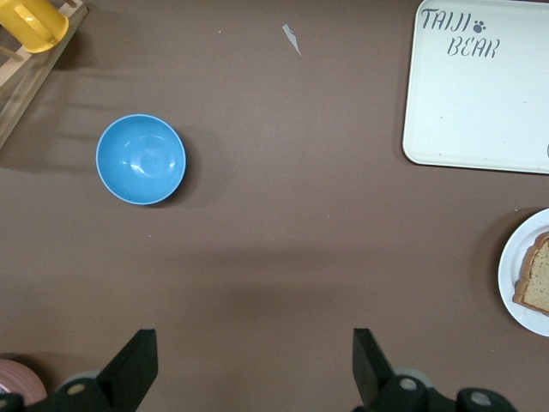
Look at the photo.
Roughly how far is the spot at [85, 206] from the spot at [332, 97] in the actual scene (centimeters)?
Answer: They're about 44.7 centimeters apart.
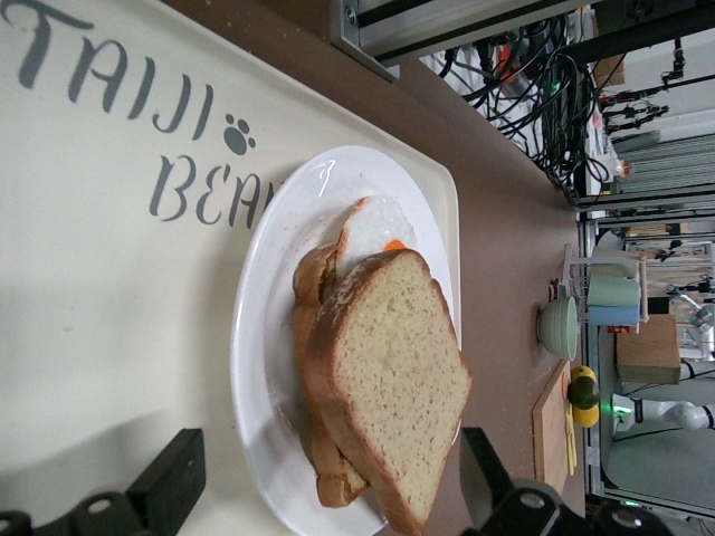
Roughly how far is the spot at [495, 446] from the spot at [418, 105] in the actual scene (centimeters)?
Answer: They're about 43.8 centimeters apart.
